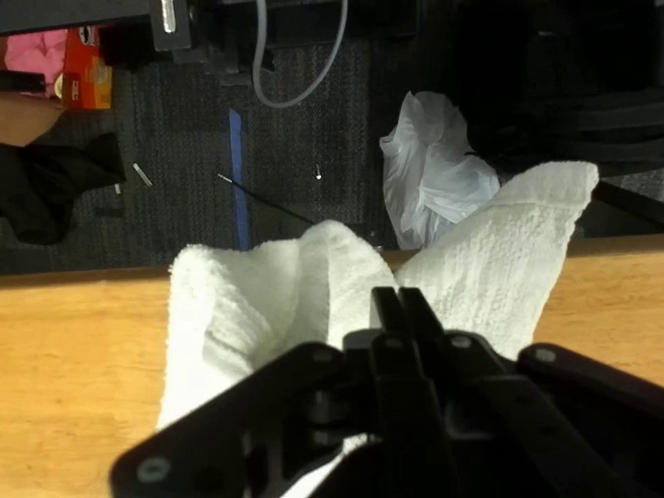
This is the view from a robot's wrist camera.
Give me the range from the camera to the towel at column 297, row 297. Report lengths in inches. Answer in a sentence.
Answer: The towel at column 297, row 297 sits about 7.5 in away.
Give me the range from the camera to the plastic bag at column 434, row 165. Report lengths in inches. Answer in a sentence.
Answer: The plastic bag at column 434, row 165 sits about 39.1 in away.
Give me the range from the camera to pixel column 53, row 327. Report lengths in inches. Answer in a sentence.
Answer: Pixel column 53, row 327 sits about 9.2 in away.
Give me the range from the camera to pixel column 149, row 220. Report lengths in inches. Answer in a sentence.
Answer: Pixel column 149, row 220 sits about 48.8 in away.
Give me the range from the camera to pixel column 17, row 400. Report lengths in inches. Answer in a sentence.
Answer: Pixel column 17, row 400 sits about 9.8 in away.
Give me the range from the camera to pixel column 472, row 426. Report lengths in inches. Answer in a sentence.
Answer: Pixel column 472, row 426 sits about 4.1 in away.
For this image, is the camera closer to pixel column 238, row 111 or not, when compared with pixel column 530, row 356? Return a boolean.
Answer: false
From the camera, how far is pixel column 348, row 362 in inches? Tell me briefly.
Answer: Around 5.0 in.
